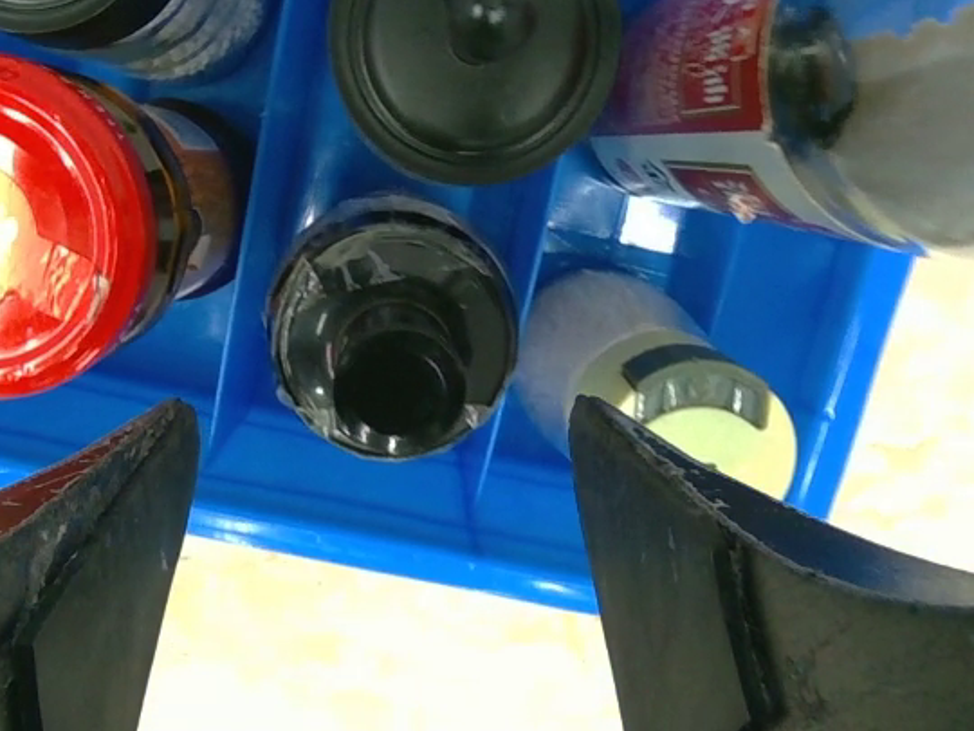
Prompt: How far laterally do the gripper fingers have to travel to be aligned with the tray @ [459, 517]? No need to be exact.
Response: Right: 21 millimeters

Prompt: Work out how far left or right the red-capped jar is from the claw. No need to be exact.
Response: Left: 65 millimeters

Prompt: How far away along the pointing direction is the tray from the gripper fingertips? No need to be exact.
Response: 24 millimeters

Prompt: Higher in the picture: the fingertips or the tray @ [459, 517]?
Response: The fingertips

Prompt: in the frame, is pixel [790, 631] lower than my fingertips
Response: Yes

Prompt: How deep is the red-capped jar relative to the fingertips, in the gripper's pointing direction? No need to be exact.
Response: 26 millimeters

